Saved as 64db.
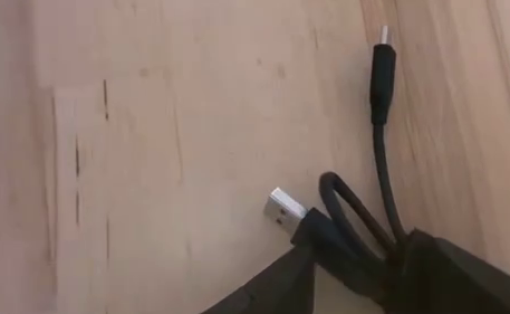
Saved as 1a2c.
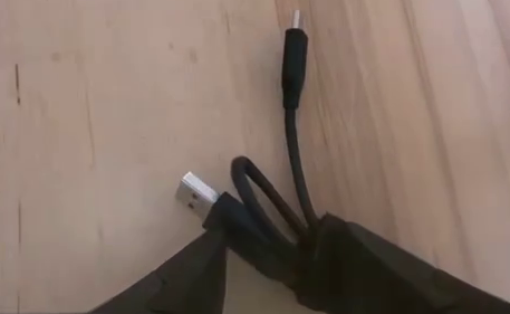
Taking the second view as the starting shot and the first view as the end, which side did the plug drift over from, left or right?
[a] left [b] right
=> a
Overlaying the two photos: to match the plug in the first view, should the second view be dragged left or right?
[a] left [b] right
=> b
